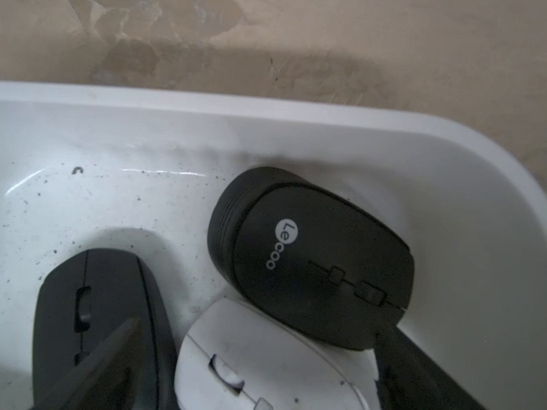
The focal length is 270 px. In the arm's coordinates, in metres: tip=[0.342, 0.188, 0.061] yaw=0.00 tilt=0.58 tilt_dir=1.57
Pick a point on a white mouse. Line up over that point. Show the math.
White mouse: at (252, 373)
Where the gripper would land: (259, 314)
Offset right in the picture ≈ -0.003 m
Offset up in the picture ≈ -0.022 m
Picture right, in the arm's axes = (cos(yaw), sin(yaw)) = (cos(0.00), sin(0.00)) = (1.000, 0.000)
Picture up, in the arm's axes = (-sin(yaw), cos(yaw)) = (0.000, 1.000)
Move = offset right · picture right + offset up · picture up = -0.003 · (1.000, 0.000) + (-0.022) · (0.000, 1.000) = (-0.003, -0.022) m
New position = tip + move = (0.342, 0.188) + (-0.003, -0.022) = (0.339, 0.166) m
Length of the move = √((-0.003)² + (-0.022)²) = 0.022 m
Lined up before moving (within 0.02 m)? 0.022 ≥ 0.02, so no
